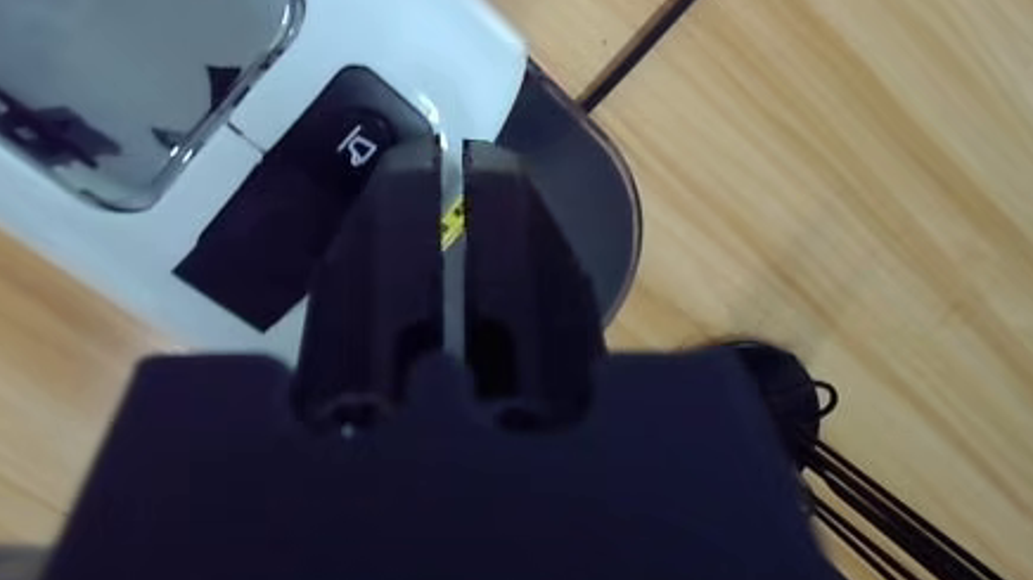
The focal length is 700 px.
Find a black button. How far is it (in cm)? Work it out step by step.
Pixel: (257, 256)
Endpoints: (221, 304), (390, 88)
Span in pixels = √((390 - 221)² + (304 - 88)²) = 274 px
Real span ≈ 4.7 cm
Depth = focal length · real span / span in pixels = 700 · 4.7 / 274 = 12.0 cm
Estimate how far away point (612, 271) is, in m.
0.19
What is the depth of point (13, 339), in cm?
32.4
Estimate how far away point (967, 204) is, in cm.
40.6
